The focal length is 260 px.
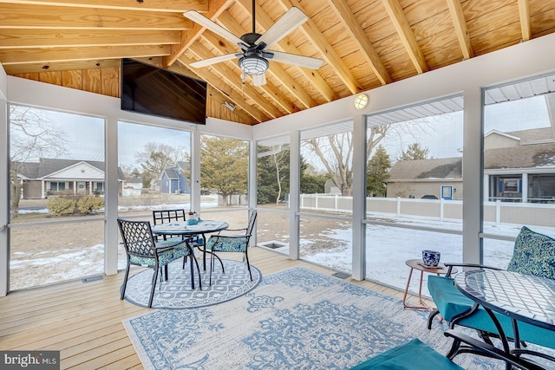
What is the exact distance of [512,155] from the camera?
266cm

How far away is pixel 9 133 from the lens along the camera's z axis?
3332mm

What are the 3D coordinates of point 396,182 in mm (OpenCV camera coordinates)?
(1656, -36, 3572)

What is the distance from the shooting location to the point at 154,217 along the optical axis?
4.18 m

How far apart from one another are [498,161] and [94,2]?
430 cm

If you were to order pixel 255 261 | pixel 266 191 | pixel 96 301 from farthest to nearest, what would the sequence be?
pixel 266 191 > pixel 255 261 > pixel 96 301

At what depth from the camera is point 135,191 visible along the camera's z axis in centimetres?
423

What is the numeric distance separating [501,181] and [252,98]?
3.80m

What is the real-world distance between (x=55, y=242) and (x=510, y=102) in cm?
589

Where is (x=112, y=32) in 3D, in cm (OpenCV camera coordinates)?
(-201, -185, 312)

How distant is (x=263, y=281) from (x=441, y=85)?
3396 mm

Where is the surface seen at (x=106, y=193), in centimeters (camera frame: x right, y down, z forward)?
(-264, 13, 397)

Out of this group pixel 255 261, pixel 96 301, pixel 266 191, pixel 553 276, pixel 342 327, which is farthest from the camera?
pixel 266 191

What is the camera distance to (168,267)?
4.27 metres

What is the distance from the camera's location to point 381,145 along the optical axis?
3748 millimetres

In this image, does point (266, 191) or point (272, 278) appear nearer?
point (272, 278)

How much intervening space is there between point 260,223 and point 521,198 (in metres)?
4.36

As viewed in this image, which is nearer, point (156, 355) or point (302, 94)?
point (156, 355)

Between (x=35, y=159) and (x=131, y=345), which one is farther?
(x=35, y=159)

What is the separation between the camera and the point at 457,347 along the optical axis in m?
1.68

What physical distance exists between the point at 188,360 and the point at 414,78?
388 cm

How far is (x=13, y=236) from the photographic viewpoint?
336cm

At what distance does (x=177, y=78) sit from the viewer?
14.0 feet
